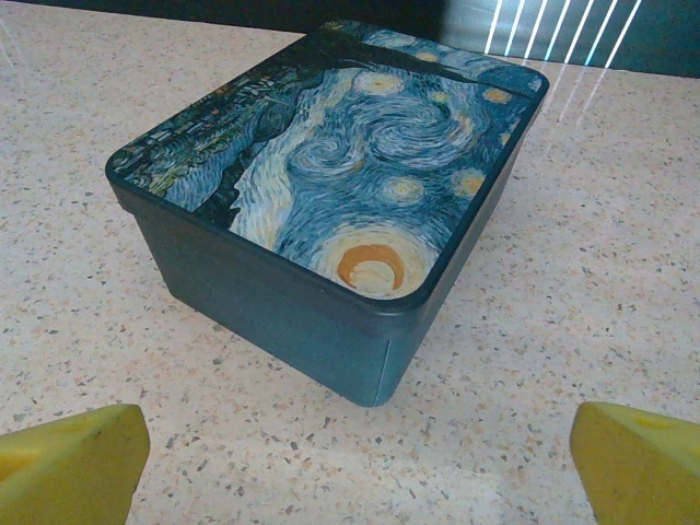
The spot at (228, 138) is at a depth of 16.8 centimetres.
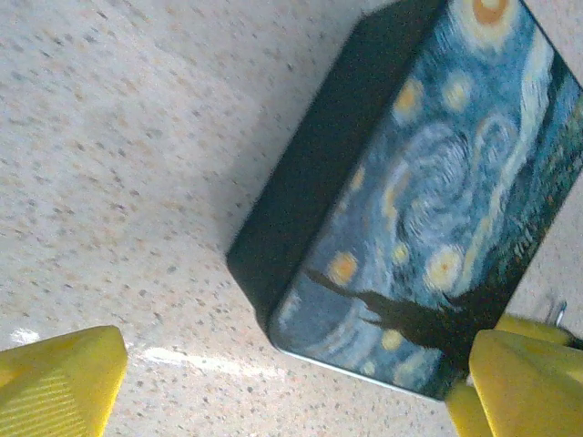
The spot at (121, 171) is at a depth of 16.9 centimetres.
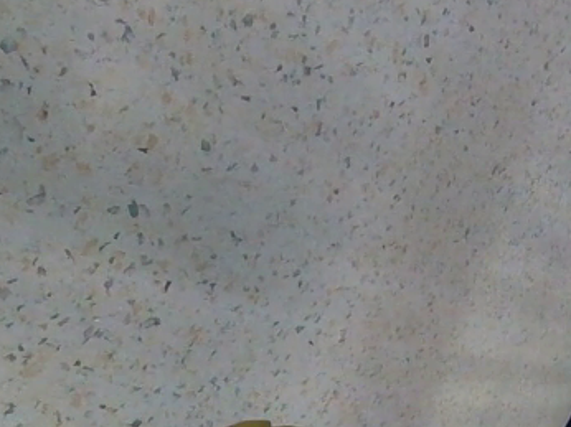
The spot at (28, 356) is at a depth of 16.1 centimetres.
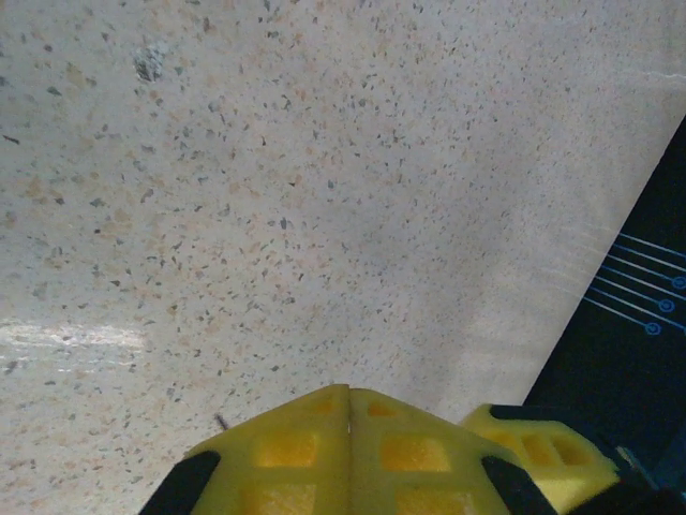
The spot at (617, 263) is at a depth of 62.4 centimetres.
